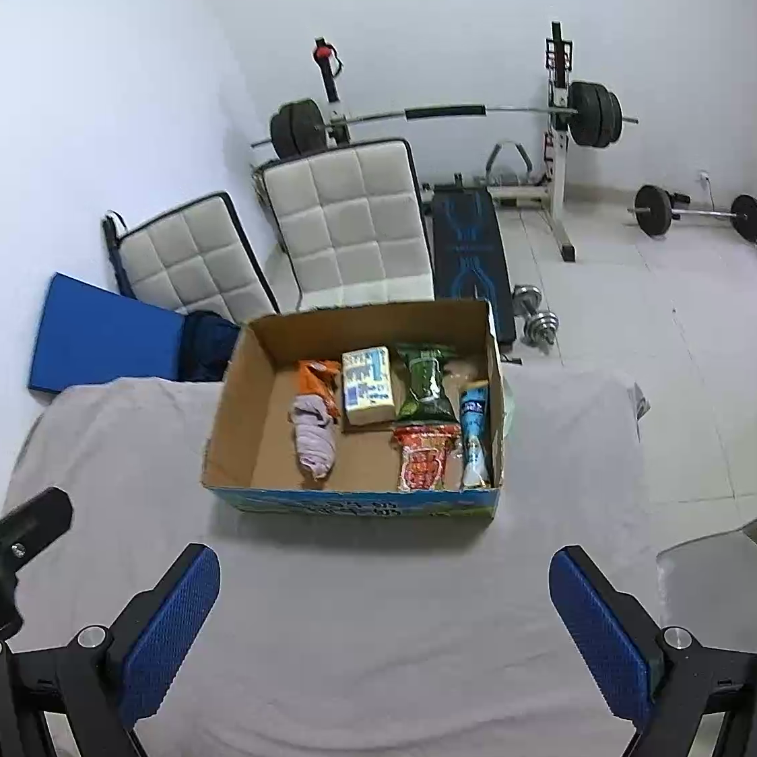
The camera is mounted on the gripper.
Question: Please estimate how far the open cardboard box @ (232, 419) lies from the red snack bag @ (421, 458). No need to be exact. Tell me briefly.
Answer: Straight line: 280 mm.

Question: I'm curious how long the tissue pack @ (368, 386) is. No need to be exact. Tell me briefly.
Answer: 118 mm.

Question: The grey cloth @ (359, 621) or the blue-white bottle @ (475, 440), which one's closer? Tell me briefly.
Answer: The grey cloth.

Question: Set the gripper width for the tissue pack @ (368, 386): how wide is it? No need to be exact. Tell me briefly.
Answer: 76 mm wide.

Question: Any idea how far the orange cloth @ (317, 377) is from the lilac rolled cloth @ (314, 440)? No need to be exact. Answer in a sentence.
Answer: My estimate is 114 mm.

